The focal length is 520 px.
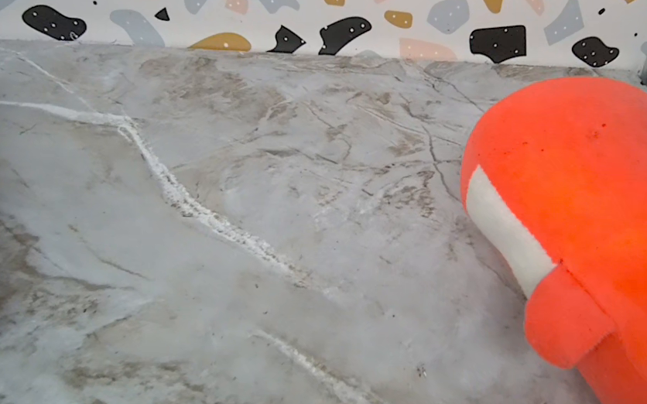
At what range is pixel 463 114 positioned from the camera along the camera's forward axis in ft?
1.26

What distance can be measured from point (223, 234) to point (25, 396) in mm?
103

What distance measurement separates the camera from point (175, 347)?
0.24 m

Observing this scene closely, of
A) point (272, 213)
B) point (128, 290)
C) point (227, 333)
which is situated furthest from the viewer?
point (272, 213)

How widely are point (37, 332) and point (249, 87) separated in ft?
0.71

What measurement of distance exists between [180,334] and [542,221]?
0.16 metres

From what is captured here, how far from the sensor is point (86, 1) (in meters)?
0.49

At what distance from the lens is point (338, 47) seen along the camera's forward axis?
490 mm

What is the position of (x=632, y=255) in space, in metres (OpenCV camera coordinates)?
(0.115, 0.019, 0.175)

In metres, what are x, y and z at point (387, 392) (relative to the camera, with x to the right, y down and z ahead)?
(0.028, 0.074, 0.219)

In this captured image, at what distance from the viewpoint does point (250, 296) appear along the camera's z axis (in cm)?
26.2

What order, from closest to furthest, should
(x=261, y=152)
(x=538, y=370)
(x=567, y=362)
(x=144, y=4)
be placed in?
(x=567, y=362), (x=538, y=370), (x=261, y=152), (x=144, y=4)

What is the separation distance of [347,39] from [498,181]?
308mm

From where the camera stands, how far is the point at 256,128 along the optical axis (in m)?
0.37

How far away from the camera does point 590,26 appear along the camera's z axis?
45.6cm

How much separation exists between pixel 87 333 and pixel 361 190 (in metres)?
0.15

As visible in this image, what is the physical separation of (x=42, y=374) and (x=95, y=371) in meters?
0.02

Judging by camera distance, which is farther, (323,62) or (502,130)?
(323,62)

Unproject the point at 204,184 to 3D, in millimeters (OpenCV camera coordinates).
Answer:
(-66, -10, 327)

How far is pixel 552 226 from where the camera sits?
0.644 feet

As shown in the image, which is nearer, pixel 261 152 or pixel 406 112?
pixel 261 152

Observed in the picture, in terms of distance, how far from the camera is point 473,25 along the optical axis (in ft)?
1.53
